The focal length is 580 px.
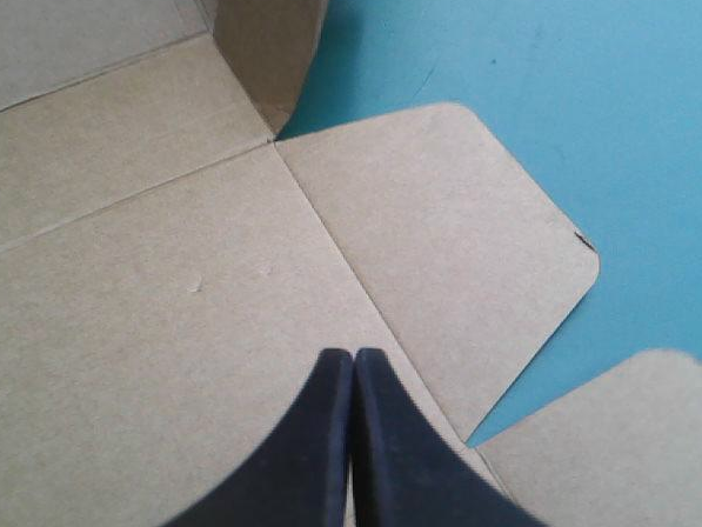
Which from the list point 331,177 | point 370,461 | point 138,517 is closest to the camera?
point 370,461

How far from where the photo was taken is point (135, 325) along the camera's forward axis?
0.881 ft

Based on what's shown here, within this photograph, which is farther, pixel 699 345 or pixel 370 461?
pixel 699 345

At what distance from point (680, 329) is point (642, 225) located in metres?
0.054

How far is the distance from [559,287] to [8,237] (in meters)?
0.273

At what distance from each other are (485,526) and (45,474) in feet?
0.746

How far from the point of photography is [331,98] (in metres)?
0.336

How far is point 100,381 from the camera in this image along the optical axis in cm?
25.6

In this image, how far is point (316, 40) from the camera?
0.983ft

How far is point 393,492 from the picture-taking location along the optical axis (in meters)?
0.072

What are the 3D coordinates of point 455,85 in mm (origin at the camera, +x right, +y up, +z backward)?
(61, 104, -335)

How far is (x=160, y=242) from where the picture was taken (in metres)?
0.291

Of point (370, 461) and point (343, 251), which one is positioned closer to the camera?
point (370, 461)

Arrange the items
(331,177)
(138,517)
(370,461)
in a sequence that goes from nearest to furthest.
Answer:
(370,461), (138,517), (331,177)

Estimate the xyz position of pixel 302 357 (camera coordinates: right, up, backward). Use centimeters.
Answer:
(-2.1, -4.1, -25.5)

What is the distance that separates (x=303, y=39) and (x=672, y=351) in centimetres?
23.0

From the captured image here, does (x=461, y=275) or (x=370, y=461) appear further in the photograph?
(x=461, y=275)

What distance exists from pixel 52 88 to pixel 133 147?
0.268 feet

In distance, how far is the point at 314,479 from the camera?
0.244ft

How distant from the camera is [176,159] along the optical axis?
319 millimetres

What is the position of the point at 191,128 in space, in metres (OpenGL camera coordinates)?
(-0.092, 0.077, -0.330)

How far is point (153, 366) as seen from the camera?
0.258m

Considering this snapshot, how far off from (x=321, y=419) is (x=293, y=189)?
224mm
